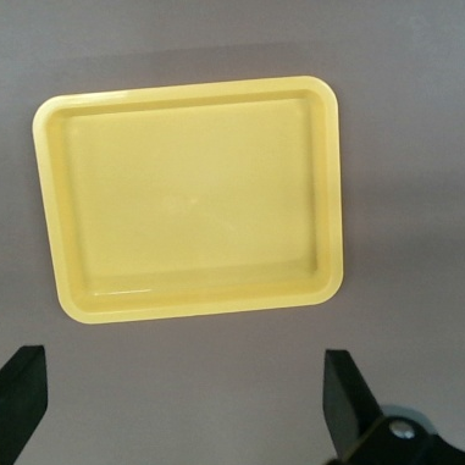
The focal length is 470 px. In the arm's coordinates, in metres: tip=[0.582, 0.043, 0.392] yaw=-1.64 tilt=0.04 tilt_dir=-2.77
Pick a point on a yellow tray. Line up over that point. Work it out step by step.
Yellow tray: at (192, 197)
Going straight down, the gripper lands at: (202, 186)
Error right in the picture ≈ -0.013 m
Error up in the picture ≈ -0.013 m
Picture right, in the arm's axes = (cos(yaw), sin(yaw)) = (cos(-1.64), sin(-1.64)) = (-0.069, -0.998)
Picture up, in the arm's axes = (-sin(yaw), cos(yaw)) = (0.998, -0.069)
Move = error right * picture right + error up * picture up = -0.013 * (-0.069, -0.998) + (-0.013) * (0.998, -0.069) = (-0.012, 0.014) m
Target = tip + move = (0.582, 0.043) + (-0.012, 0.014) = (0.570, 0.057) m
Distance to move = sqrt((-0.012)^2 + 0.014^2) = 0.018 m
Lined up before the move (within 0.02 m)? 0.018 < 0.02, so yes
